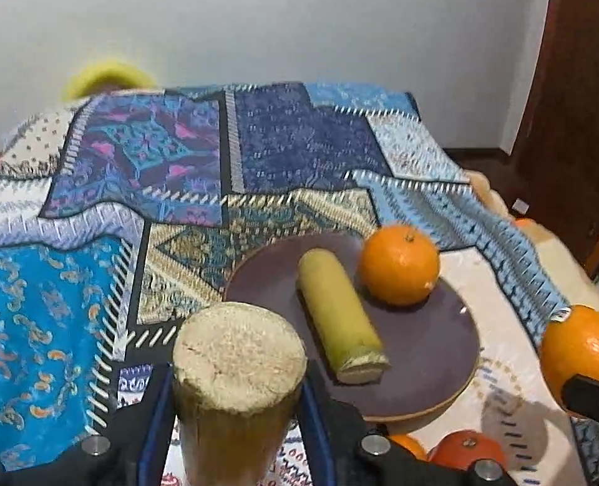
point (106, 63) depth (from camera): 1015 millimetres
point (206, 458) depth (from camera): 112 millimetres
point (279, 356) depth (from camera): 107 millimetres
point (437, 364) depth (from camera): 252 millimetres
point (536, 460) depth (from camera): 204 millimetres
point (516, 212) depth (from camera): 1680 millimetres
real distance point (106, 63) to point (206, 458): 1250 millimetres
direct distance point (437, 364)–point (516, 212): 1752 millimetres
